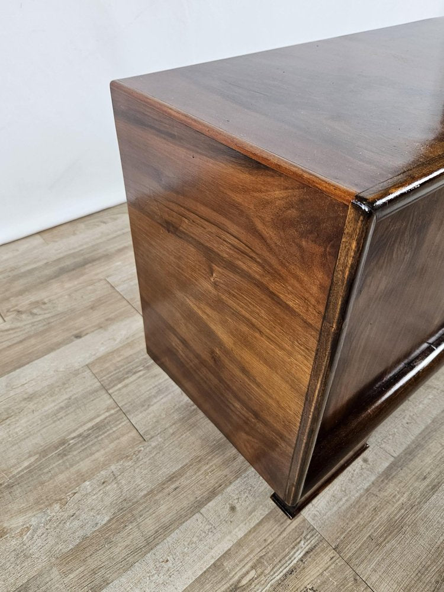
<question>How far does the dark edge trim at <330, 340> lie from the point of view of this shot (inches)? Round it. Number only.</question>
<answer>31</answer>
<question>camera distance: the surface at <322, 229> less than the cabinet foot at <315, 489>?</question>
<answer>yes</answer>
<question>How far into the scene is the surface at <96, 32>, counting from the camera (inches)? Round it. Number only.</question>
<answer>62</answer>
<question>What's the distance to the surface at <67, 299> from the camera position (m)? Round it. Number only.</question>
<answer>1.49</answer>
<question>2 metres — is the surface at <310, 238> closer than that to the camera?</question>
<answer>yes</answer>
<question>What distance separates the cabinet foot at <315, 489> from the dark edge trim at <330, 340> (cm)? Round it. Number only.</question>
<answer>41</answer>
